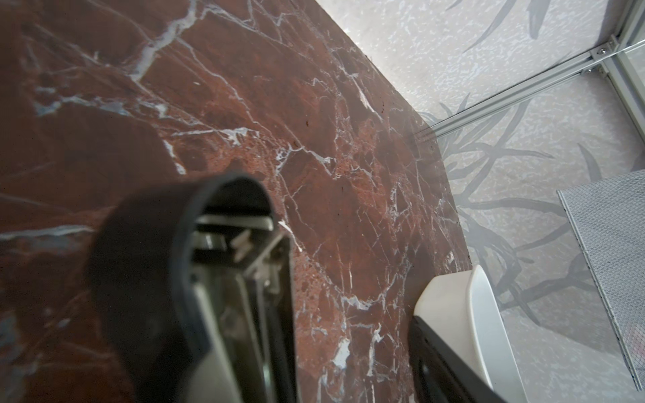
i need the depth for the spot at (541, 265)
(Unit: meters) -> Approx. 0.554 m.
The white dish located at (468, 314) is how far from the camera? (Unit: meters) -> Approx. 0.212 m.
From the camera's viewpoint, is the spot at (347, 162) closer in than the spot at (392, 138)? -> Yes.
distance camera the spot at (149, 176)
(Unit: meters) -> Approx. 0.106 m.
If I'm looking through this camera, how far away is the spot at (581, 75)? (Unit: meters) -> Approx. 0.537 m.
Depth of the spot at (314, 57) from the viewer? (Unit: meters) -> Approx. 0.251 m.
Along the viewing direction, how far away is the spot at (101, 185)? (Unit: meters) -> Approx. 0.093 m.
